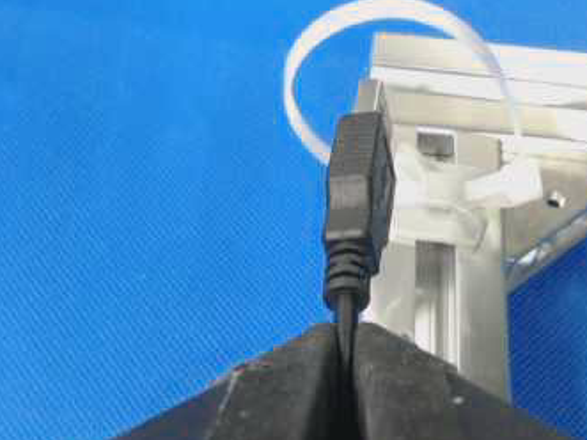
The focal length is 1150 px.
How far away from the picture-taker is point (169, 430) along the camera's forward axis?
101 mm

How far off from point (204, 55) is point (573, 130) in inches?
3.97

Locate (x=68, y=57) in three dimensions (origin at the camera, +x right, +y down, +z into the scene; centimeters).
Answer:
(-5.7, -4.1, 30.1)

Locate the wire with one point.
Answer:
(359, 206)

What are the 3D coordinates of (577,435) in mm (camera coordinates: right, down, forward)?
(60, 46, 239)

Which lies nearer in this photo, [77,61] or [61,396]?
[61,396]

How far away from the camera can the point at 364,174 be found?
0.551 ft

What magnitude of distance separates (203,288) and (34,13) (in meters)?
0.099

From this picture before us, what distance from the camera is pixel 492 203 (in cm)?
23.5

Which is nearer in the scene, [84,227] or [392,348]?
[392,348]

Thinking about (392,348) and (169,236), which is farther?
(169,236)

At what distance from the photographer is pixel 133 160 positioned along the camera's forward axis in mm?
281

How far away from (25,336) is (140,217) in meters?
0.040

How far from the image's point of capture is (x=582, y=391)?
246mm

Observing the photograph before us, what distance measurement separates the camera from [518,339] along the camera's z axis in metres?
0.254

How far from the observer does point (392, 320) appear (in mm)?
225

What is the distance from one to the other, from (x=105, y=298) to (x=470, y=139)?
8.7 centimetres

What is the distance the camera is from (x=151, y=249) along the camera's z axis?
265 millimetres
